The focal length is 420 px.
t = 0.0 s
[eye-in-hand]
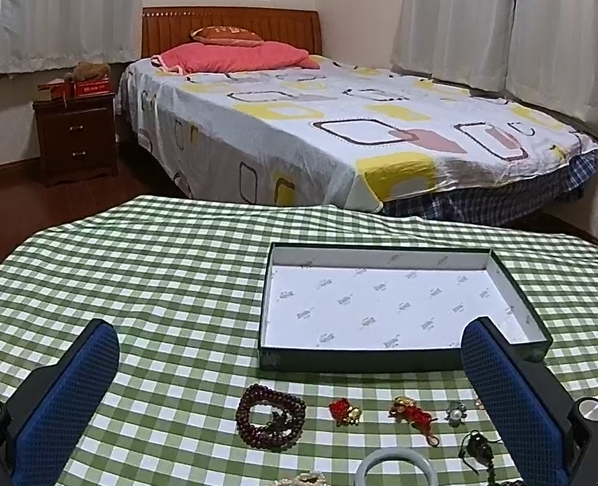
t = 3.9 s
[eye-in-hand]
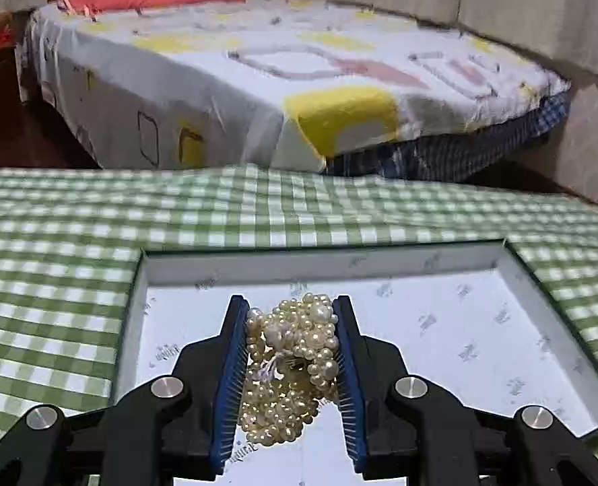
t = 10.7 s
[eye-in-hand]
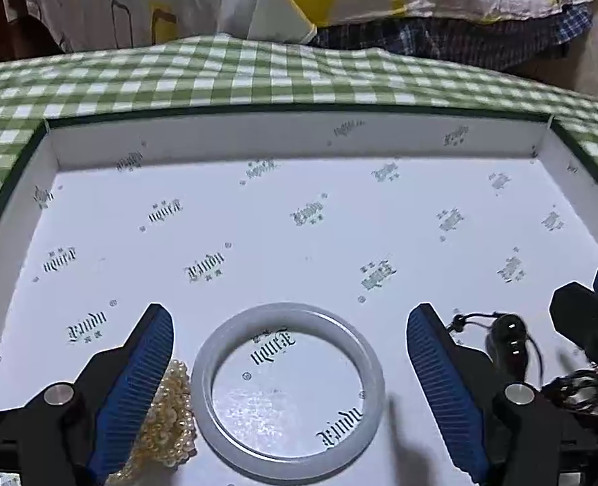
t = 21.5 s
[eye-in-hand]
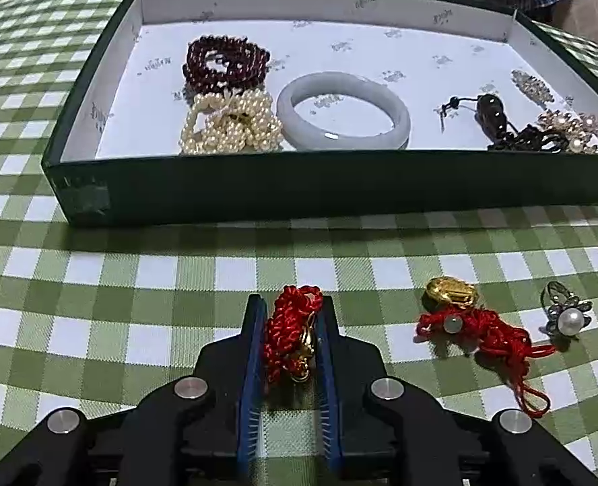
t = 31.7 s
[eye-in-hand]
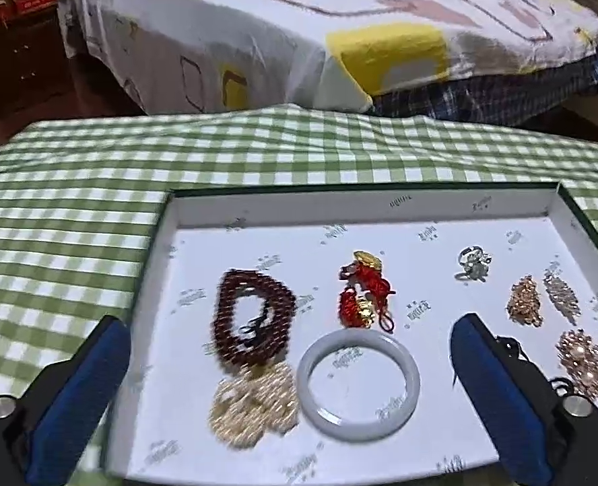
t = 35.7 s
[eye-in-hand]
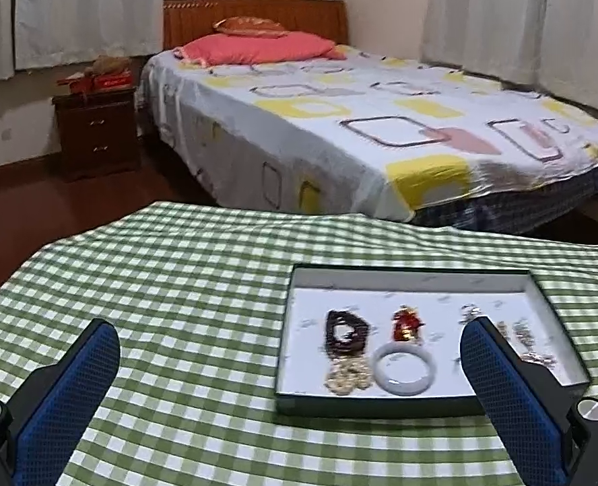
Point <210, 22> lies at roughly 2.31 meters from the camera.
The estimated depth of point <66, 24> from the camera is 1.83 meters.
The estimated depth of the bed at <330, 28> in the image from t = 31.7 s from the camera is 0.51 meters.
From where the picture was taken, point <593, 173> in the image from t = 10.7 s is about 0.21 meters away.
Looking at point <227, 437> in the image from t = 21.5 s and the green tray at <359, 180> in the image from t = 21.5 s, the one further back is the green tray at <359, 180> in the image from t = 21.5 s.
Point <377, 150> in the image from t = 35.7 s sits 0.81 meters from the camera.
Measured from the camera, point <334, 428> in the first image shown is 0.35 meters away.
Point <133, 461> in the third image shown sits 0.12 meters from the camera.
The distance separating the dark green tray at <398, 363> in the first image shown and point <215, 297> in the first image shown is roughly 0.24 meters.
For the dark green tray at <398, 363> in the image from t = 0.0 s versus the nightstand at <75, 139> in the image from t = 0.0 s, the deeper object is the nightstand.
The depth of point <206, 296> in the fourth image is 0.14 meters.
